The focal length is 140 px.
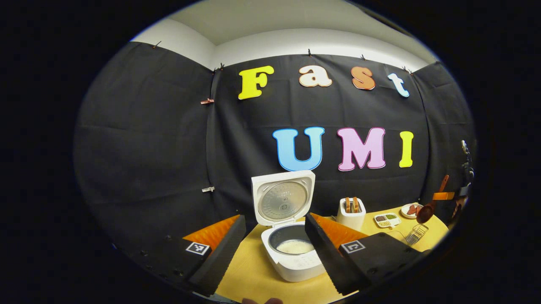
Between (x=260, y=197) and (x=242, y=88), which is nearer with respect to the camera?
(x=260, y=197)

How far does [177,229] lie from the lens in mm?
565

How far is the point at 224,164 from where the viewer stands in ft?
3.058

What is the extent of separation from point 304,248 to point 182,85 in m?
1.241

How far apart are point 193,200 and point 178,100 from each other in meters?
0.763

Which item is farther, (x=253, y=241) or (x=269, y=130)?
(x=269, y=130)

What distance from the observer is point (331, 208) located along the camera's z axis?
2.533 feet

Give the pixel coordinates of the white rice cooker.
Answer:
(296, 261)

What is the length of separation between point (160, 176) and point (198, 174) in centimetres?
29.0

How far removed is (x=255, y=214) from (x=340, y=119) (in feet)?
2.520

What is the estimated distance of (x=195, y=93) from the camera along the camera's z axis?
0.799 meters

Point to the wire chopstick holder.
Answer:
(416, 233)

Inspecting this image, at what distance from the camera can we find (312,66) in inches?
30.44

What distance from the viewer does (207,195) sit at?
2.896 ft

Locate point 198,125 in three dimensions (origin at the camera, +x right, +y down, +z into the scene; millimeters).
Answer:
(-526, -230, 854)

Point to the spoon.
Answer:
(426, 212)

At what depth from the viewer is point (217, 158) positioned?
94.0 centimetres

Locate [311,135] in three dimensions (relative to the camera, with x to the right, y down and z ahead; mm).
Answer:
(244, -130, 802)

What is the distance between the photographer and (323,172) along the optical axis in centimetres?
78.9

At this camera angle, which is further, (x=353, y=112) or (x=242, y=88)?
(x=242, y=88)
